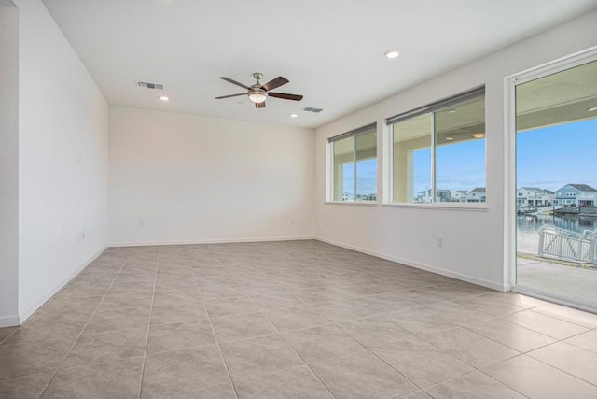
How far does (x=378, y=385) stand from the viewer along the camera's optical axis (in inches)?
63.9

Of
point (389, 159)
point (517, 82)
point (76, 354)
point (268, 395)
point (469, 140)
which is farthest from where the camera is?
point (389, 159)

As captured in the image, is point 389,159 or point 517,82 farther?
point 389,159

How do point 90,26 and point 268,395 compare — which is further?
point 90,26

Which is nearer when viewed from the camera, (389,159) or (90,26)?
(90,26)

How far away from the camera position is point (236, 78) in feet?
14.4

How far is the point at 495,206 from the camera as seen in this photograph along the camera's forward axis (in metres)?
3.44

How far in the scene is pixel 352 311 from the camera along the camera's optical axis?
8.91 feet

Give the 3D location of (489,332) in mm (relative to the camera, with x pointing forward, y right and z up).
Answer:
(2301, 1436, -997)

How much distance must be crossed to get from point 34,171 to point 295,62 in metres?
2.96

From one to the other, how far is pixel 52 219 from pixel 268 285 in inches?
90.3

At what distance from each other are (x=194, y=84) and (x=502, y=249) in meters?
4.64

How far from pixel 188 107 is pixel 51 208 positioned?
11.4ft

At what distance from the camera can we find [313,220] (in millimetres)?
7641

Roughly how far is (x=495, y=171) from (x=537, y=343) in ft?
6.42

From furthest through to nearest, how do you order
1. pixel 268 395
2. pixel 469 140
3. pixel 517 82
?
pixel 469 140 → pixel 517 82 → pixel 268 395

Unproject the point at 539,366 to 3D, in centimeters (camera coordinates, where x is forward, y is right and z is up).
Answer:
(183, 144, -100)

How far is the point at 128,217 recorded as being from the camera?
604cm

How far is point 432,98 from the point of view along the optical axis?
14.1ft

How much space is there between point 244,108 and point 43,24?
341 centimetres

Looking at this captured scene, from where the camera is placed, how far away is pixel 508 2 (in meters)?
2.62

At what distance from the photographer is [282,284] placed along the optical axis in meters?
3.58

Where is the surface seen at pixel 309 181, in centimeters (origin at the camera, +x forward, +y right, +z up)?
(762, 27, 44)
